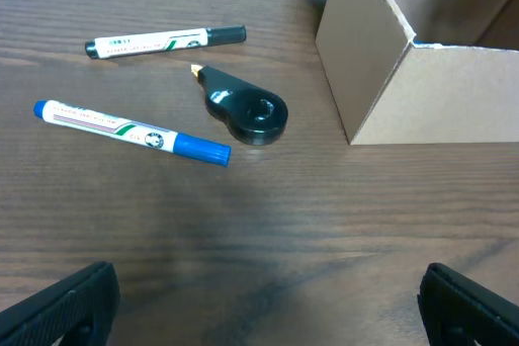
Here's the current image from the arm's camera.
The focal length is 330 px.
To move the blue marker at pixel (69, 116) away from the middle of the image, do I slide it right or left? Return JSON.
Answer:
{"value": "left"}
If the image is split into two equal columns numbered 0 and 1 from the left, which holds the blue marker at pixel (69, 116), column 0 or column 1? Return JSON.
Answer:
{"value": "column 0"}
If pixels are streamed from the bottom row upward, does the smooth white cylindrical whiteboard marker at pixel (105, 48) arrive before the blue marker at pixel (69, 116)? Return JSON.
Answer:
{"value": "no"}
